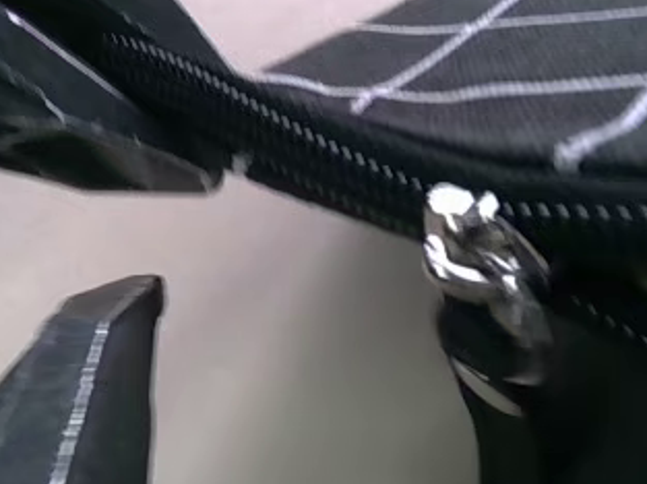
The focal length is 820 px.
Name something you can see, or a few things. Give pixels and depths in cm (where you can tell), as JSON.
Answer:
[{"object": "slider", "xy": [472, 249], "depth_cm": 7.6}, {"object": "strap", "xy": [517, 472]}]

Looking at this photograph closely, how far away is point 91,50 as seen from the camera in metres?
0.099

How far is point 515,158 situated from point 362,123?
0.81 inches

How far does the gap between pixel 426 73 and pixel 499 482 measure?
5.2 centimetres

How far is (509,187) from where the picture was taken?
0.249 ft

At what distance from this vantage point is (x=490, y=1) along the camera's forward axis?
127mm

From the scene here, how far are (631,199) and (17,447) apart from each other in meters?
0.054

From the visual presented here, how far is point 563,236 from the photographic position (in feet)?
0.240

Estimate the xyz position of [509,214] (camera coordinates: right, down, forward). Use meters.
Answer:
(0.017, -0.003, 0.076)

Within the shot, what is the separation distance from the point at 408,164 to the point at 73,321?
37 millimetres

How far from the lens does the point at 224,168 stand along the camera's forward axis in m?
0.107

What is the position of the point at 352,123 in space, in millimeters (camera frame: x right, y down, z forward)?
(3, -14, 93)

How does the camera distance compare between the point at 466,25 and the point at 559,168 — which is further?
the point at 466,25

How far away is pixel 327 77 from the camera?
10.7 centimetres

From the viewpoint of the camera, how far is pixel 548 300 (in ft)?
0.261

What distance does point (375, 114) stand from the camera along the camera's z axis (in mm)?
93
